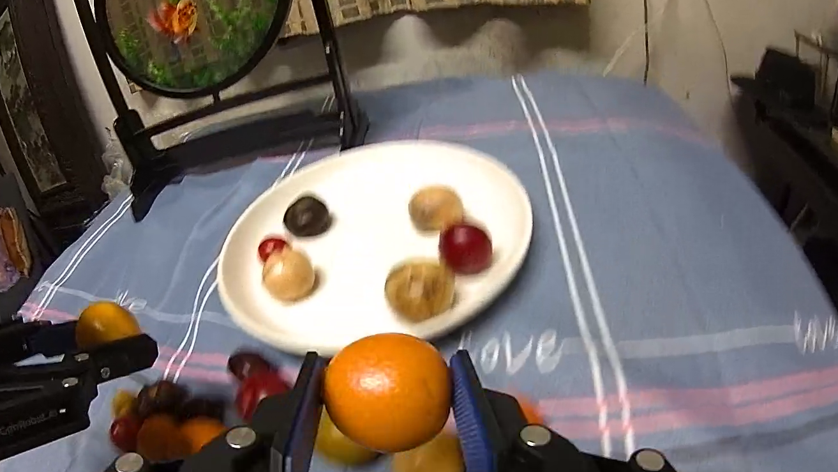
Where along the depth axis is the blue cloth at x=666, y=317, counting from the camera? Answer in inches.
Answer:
~8.1 in
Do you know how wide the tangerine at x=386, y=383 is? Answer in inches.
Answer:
~1.4 in
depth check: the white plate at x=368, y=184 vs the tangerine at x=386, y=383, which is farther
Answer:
the white plate
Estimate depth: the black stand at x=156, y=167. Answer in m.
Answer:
~0.529 m
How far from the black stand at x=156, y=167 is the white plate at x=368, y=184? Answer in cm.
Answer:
~38.3 cm
